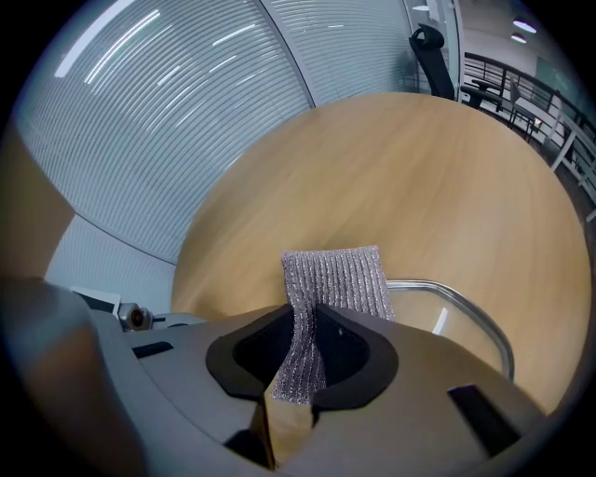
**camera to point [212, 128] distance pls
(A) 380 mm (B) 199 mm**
(A)

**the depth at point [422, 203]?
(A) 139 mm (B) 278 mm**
(A)

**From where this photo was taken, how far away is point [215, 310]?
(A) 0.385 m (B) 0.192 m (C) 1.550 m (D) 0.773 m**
(B)

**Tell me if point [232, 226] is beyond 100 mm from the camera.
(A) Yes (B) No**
(A)

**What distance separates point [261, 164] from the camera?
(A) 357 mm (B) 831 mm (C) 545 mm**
(A)

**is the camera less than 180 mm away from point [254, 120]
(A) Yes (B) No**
(B)

